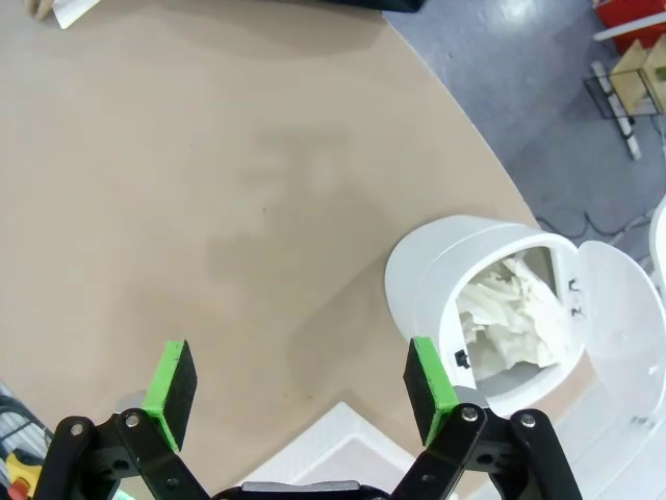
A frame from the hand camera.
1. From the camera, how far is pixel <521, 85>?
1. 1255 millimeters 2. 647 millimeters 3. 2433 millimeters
1. 1255 millimeters
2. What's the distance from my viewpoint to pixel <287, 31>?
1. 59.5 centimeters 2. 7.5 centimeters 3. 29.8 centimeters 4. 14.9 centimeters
3. 29.8 centimeters
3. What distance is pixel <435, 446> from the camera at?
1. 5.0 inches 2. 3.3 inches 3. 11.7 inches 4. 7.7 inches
2. 3.3 inches
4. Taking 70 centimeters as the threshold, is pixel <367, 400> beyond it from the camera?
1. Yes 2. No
2. No
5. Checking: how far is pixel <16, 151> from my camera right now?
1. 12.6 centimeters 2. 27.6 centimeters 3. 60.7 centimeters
2. 27.6 centimeters
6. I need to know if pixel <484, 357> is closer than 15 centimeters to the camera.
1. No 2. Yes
1. No
